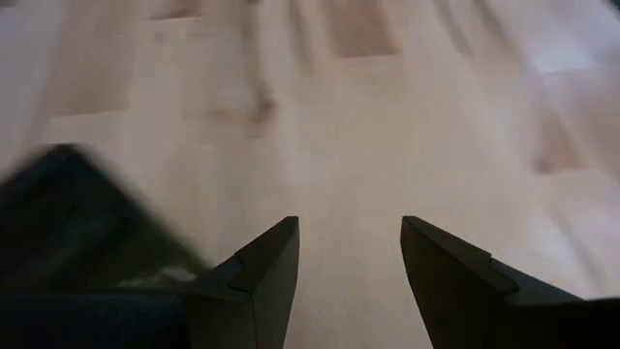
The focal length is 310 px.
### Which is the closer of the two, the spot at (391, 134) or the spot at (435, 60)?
the spot at (391, 134)

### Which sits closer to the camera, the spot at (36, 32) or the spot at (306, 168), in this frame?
the spot at (306, 168)

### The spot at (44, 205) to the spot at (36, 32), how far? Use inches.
approximately 5.5 inches

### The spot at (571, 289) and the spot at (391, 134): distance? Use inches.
approximately 4.4 inches

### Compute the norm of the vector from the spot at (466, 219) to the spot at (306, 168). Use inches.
approximately 3.3 inches

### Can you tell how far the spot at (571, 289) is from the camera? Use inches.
approximately 5.6 inches

